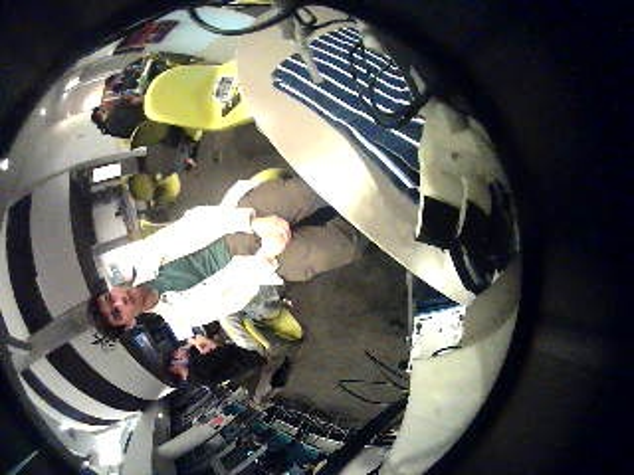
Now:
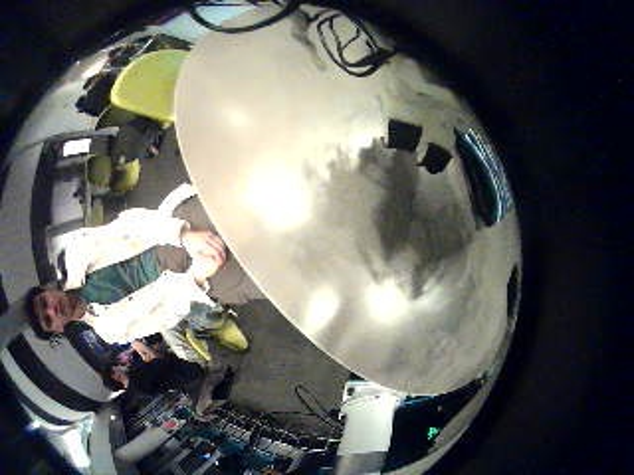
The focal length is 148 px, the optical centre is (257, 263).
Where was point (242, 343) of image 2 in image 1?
[297, 332]
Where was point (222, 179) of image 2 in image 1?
[315, 158]
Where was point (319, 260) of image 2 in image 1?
[385, 195]
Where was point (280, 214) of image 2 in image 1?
[357, 173]
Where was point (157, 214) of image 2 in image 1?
[223, 208]
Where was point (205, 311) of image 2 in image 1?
[262, 301]
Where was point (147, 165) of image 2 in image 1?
[187, 176]
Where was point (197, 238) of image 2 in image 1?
[265, 222]
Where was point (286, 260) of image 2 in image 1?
[365, 199]
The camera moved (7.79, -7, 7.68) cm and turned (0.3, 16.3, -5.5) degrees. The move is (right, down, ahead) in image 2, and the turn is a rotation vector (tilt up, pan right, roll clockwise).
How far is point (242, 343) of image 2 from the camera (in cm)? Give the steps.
Match in image 1: (297, 332)
Lens distortion: too large to triangulate
Depth by eye ≈ 137.9 cm
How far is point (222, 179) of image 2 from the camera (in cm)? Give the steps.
Match in image 1: (315, 158)
Lens distortion: too large to triangulate
Depth by eye ≈ 12.6 cm
